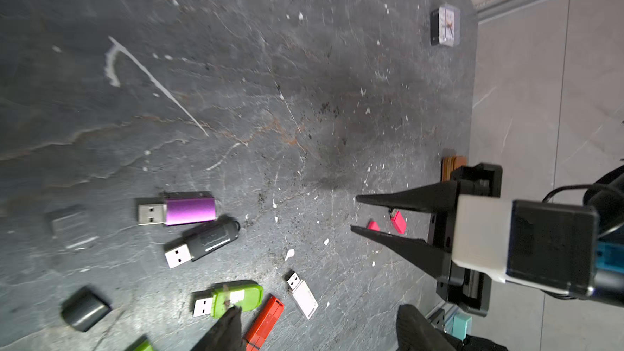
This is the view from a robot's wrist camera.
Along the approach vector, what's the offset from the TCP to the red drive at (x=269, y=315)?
approximately 0.079m
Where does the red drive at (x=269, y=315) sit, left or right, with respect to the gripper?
left
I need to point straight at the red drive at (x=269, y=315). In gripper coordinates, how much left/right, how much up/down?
left by 0.046m, down by 0.104m
